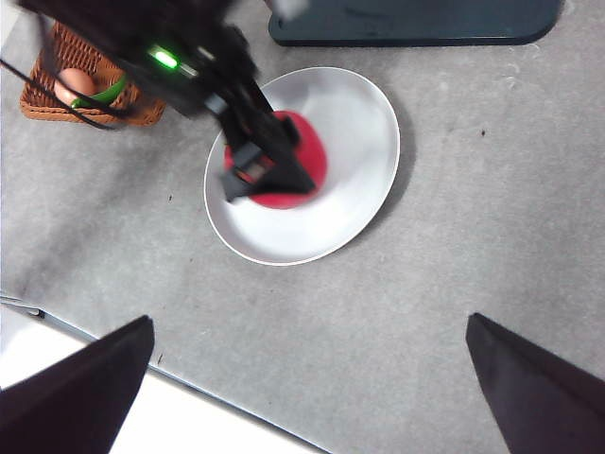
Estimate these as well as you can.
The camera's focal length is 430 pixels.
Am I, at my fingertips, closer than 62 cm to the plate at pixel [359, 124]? yes
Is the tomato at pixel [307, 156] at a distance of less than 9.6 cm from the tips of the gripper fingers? no
